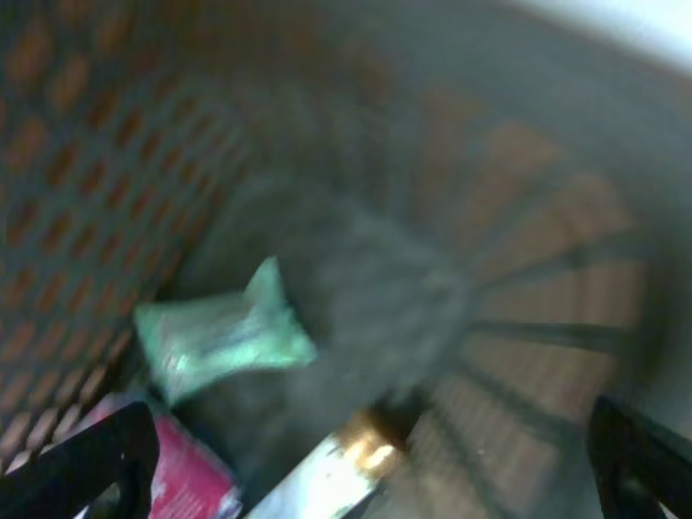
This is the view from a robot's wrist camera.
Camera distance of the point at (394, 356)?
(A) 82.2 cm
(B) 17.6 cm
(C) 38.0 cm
C
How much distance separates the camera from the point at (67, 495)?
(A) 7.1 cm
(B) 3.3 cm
A
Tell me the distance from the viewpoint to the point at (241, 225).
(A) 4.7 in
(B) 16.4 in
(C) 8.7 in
B
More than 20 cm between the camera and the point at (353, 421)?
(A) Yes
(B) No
A
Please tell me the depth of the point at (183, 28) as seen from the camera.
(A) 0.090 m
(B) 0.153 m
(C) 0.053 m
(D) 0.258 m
D
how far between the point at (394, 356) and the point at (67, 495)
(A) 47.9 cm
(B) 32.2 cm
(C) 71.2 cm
B
